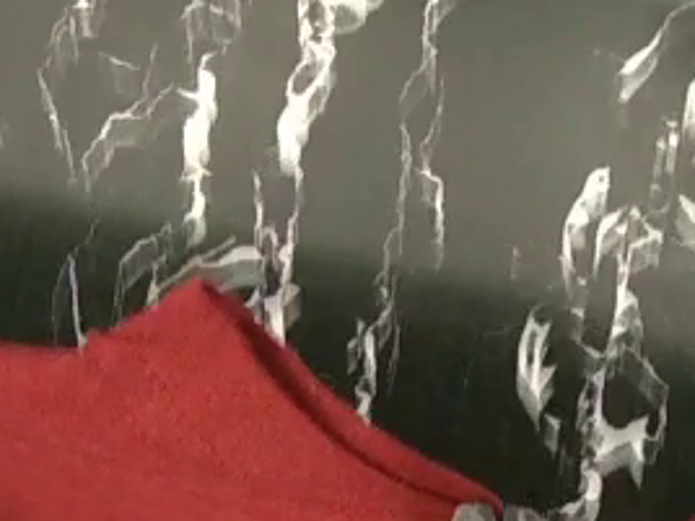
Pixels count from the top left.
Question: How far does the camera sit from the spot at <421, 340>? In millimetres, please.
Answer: 339 millimetres.

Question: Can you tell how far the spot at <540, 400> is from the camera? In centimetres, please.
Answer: 32.6 centimetres.

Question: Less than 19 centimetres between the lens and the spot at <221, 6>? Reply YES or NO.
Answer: NO.

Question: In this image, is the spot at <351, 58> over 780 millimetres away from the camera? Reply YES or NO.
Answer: NO.

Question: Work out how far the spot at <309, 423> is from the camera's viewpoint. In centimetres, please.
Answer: 32.1 centimetres.

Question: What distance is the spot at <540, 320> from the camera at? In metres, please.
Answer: 0.331 metres.

